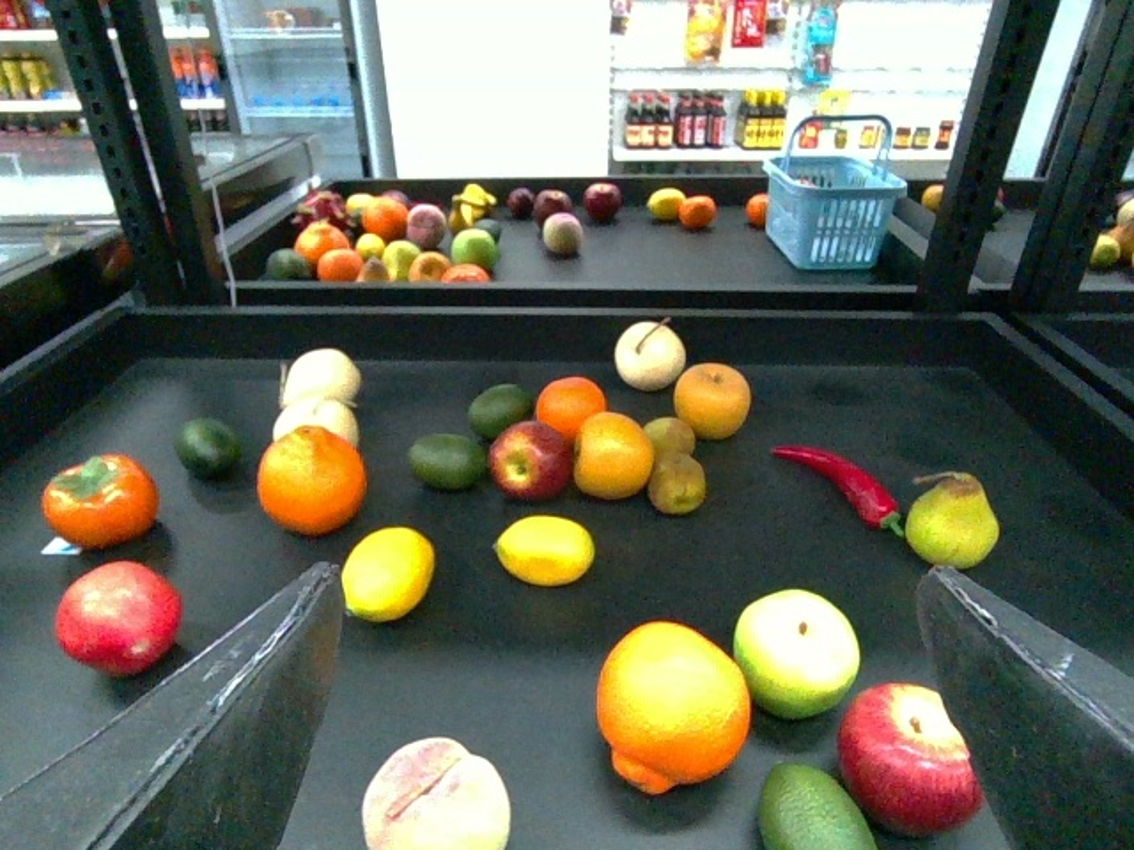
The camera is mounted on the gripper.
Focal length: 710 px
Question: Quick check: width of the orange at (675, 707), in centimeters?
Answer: 9.7 centimeters

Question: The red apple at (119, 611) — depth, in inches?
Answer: 19.8 inches

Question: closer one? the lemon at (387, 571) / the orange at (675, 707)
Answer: the orange

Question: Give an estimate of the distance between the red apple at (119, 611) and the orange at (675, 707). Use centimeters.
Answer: 39.8 centimeters

